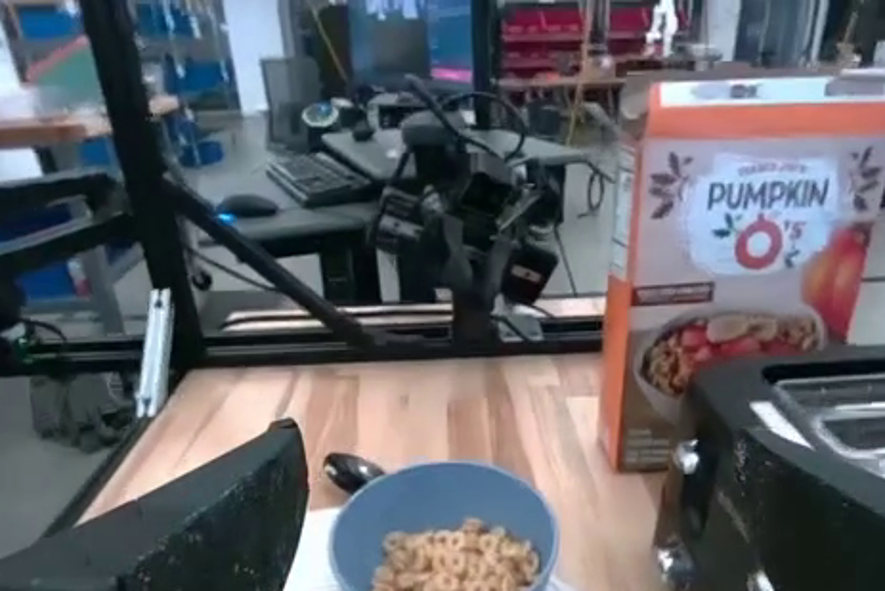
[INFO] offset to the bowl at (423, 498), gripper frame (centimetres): left: 4.0; down: 21.4; forward: 30.0
